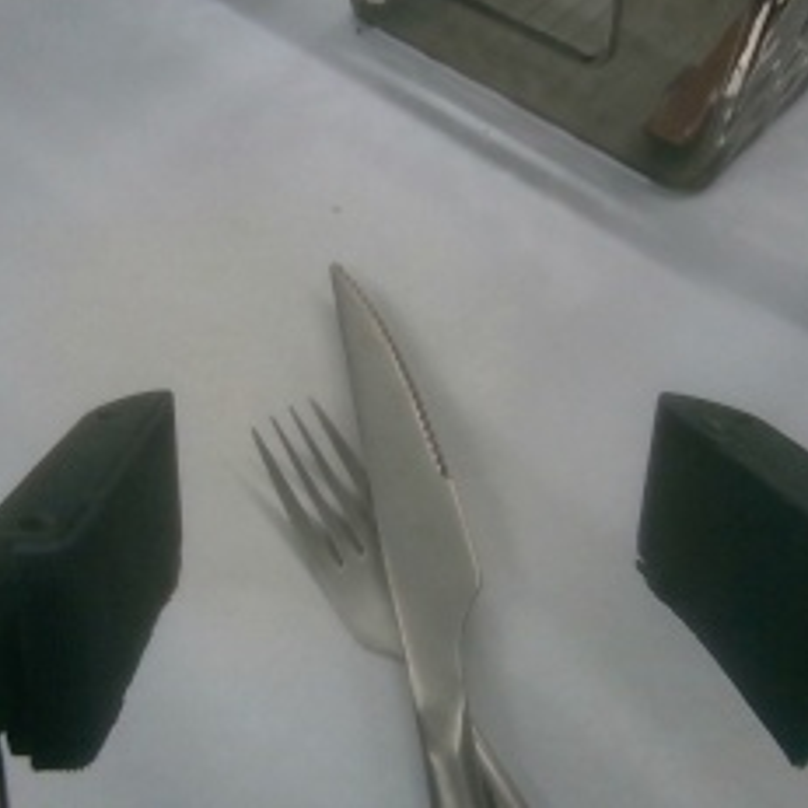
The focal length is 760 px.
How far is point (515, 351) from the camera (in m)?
0.210
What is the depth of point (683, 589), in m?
0.092
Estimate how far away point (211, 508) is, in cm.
20.3
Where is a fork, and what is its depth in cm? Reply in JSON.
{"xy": [334, 529], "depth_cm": 19.4}
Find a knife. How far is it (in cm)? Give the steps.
Position in the image: (417, 508)
Edge pixels: (384, 541), (463, 525)
Size in pixels = √((463 - 384)² + (541 - 525)²) = 81 px
Actual size ≈ 1.9 cm
Depth = focal length · actual size / size in pixels = 760 · 1.9 / 81 = 17.8 cm
